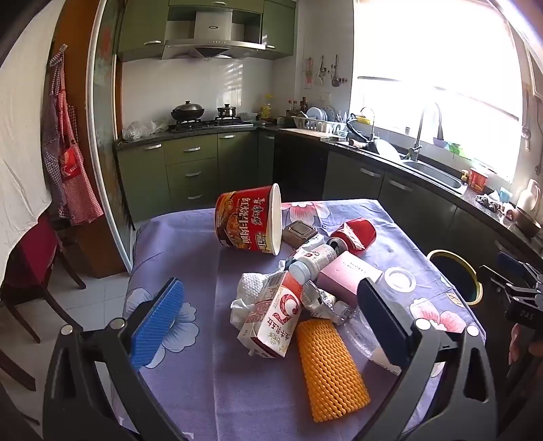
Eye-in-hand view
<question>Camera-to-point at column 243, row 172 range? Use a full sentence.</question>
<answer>Measured from the camera, the point at column 243, row 172 is 195.3 centimeters away.</answer>
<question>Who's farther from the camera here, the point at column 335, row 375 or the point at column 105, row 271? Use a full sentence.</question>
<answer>Comparing how far the point at column 335, row 375 and the point at column 105, row 271 are from the camera, the farther is the point at column 105, row 271.</answer>
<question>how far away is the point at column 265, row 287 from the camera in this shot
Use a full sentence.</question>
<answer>The depth of the point at column 265, row 287 is 28.6 centimeters.</answer>
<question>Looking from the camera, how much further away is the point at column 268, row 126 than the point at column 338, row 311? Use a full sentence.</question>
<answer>Relative to the camera, the point at column 268, row 126 is deeper than the point at column 338, row 311 by 154.3 centimeters.</answer>
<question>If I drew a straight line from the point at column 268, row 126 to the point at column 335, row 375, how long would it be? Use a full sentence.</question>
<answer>In the real scene, the point at column 268, row 126 and the point at column 335, row 375 are separated by 193.6 centimeters, point to point.</answer>
